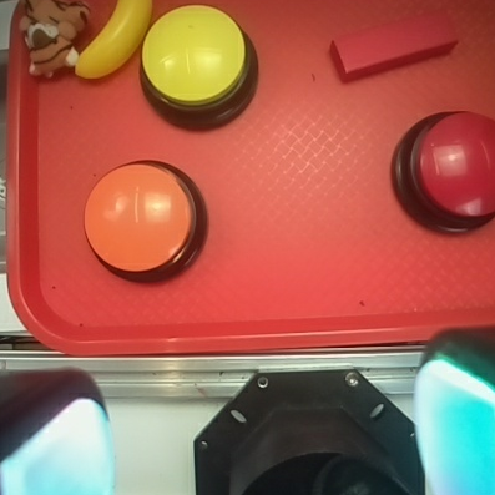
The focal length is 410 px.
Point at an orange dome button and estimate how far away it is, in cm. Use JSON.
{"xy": [141, 220], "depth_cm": 27.7}
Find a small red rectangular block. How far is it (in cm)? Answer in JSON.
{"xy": [393, 46], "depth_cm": 30.2}
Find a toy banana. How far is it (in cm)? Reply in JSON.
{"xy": [117, 25], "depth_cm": 29.9}
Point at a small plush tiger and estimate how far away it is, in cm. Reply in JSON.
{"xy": [48, 28], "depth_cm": 29.8}
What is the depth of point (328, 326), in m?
0.29
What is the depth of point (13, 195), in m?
0.29
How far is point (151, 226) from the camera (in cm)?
27.7
